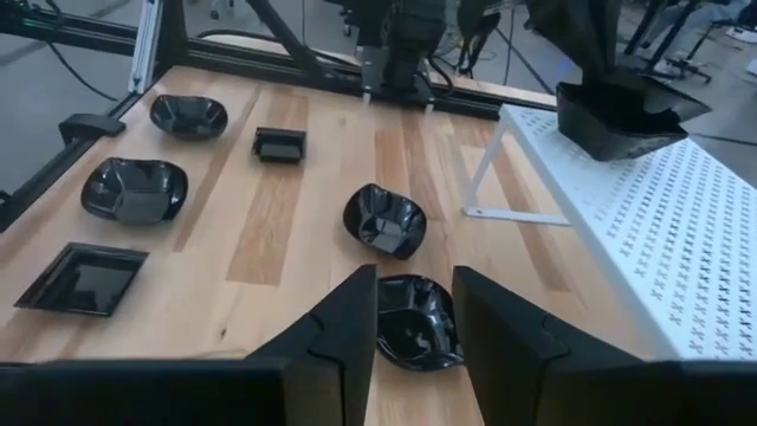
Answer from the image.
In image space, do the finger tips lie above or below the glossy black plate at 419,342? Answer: Above.
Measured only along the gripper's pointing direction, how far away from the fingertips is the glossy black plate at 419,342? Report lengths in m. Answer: 0.145m.
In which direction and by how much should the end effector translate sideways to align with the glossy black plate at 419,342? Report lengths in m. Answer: 0.020m right.
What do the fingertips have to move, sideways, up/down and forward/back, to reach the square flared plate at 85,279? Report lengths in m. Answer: 0.240m left / 0.096m down / 0.163m forward.
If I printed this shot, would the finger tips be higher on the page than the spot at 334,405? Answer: Yes.
